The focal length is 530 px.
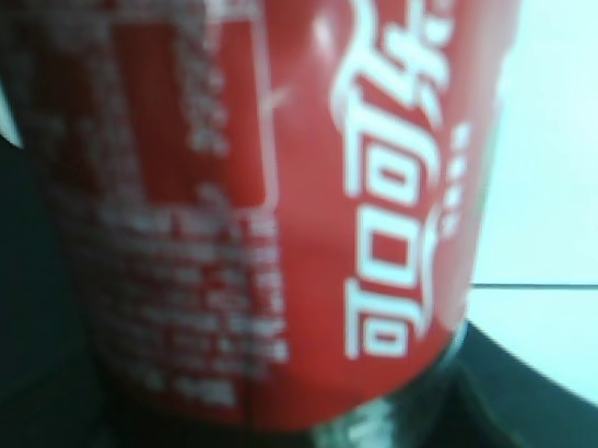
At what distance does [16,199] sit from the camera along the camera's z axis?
0.271 metres

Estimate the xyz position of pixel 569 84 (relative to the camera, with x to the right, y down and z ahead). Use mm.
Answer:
(152, -79, 303)

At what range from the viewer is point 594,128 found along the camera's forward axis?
0.308m

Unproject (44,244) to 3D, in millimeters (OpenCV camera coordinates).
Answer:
(-139, 11, 294)

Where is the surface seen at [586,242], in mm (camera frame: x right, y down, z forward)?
(172, 11, 328)

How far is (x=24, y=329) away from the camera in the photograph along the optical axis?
11.03 inches

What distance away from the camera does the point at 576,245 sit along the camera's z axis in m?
0.330

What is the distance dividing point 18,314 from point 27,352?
23 millimetres

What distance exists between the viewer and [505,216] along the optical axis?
336mm

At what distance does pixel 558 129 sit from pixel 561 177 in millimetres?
29

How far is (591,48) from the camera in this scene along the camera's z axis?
0.964ft

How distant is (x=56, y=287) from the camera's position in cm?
30.6

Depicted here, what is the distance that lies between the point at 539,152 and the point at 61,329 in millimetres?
296

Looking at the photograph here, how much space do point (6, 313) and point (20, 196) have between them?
2.30 inches

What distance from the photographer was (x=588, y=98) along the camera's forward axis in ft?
0.997

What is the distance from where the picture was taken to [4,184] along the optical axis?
262mm
